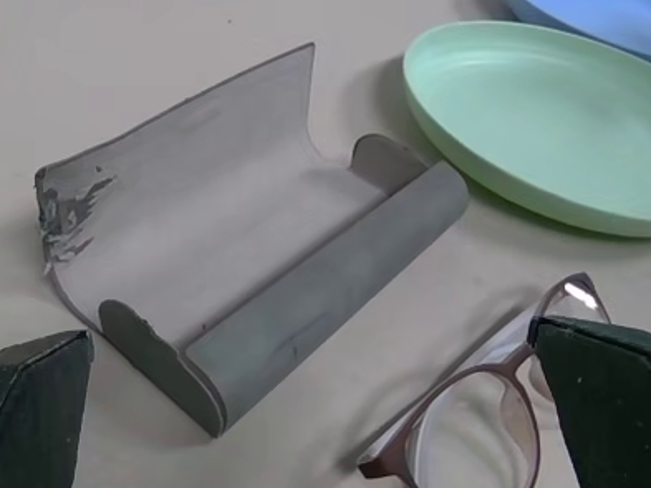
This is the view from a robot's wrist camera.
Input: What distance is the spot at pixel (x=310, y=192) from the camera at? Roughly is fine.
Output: The spot at pixel (x=310, y=192) is at a depth of 28 centimeters.
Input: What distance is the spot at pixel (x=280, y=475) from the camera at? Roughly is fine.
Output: The spot at pixel (x=280, y=475) is at a depth of 19 centimeters.
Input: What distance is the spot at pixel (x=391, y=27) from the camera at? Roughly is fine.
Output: The spot at pixel (x=391, y=27) is at a depth of 43 centimeters.
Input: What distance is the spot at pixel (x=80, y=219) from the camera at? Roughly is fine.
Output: The spot at pixel (x=80, y=219) is at a depth of 21 centimeters.
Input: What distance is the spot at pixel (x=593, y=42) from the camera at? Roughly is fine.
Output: The spot at pixel (x=593, y=42) is at a depth of 42 centimeters.
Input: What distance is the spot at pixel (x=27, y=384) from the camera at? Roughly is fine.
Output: The spot at pixel (x=27, y=384) is at a depth of 7 centimeters.
